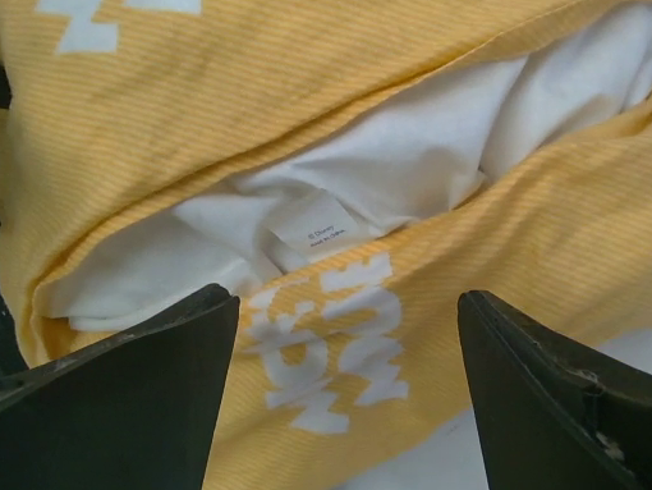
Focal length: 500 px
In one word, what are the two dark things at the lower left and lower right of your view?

Gripper

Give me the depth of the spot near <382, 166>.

The camera depth at the spot near <382, 166> is 15.6 centimetres.

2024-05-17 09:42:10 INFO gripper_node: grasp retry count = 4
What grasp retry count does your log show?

4 retries

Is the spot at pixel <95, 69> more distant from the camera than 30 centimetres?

no

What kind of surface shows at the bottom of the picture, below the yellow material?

A plain, pale surface

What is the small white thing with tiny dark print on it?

It is a fabric tag that reads Disney.

